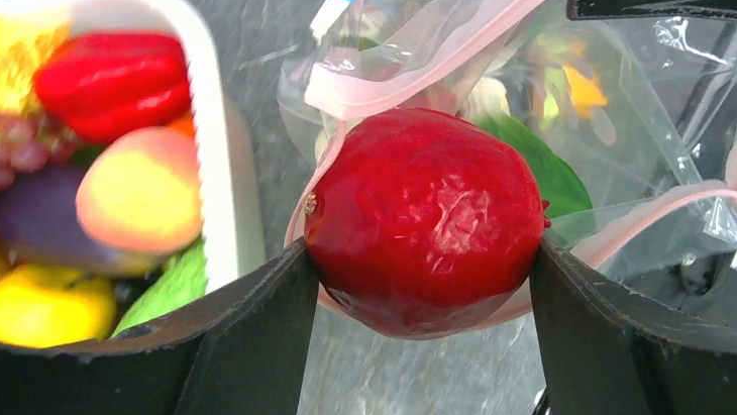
Question: Suppose you stand behind the camera facing the same way. Which shoulder, right or left, is the peach closer to?
Answer: Left

Question: If tape were laid horizontally from the left edge of the picture, which would it reach only using more tape, the red fruit at (424, 220) or the peach?
Answer: The red fruit

Question: If the rule is 'grab the peach unless it is farther from the camera than the red fruit at (424, 220)', should the peach be grabbed?
Answer: No

